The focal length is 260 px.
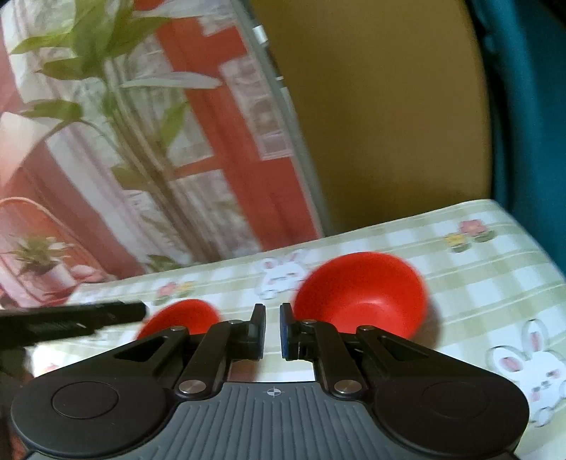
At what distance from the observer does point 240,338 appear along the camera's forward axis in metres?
0.094

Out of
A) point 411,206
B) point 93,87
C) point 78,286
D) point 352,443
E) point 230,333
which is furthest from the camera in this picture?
point 78,286

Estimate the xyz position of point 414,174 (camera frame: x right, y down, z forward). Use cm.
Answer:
(22.9, -11.5, 36.8)

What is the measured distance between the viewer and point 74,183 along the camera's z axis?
398 millimetres

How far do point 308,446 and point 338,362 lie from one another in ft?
0.098

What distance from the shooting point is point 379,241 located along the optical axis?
340mm

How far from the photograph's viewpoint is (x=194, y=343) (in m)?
0.085

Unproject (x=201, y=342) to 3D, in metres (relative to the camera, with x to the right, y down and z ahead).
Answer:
(-0.022, 0.030, 0.078)

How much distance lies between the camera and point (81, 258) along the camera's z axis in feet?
1.791

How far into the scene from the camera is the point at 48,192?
402 mm

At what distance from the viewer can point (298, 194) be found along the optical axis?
38.5cm

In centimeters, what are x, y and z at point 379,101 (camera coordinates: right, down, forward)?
(15.3, -20.5, 31.2)

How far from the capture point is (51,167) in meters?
0.366

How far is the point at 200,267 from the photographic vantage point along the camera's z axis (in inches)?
18.11

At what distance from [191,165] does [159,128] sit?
2.99 inches

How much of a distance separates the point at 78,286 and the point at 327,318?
2.259 feet

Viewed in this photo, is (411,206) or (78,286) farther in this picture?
(78,286)

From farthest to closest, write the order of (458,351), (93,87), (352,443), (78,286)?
(78,286), (93,87), (458,351), (352,443)

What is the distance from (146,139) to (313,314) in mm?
340

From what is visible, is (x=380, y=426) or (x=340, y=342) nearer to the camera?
(x=380, y=426)

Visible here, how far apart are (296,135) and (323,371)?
1.129ft

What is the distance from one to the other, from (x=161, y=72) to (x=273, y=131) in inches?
7.13

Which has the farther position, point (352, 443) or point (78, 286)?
point (78, 286)
